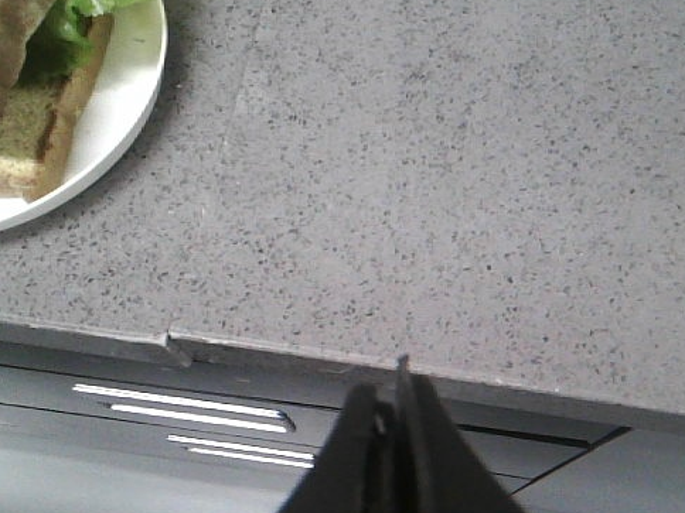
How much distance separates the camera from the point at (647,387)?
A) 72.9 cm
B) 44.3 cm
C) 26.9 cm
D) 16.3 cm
C) 26.9 cm
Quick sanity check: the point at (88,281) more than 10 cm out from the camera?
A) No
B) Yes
B) Yes
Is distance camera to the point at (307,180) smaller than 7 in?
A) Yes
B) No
B) No
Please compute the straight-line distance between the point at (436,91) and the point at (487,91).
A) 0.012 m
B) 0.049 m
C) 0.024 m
C) 0.024 m
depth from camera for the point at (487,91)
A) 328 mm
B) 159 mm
A) 328 mm
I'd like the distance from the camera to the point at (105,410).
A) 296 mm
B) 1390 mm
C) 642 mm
C) 642 mm
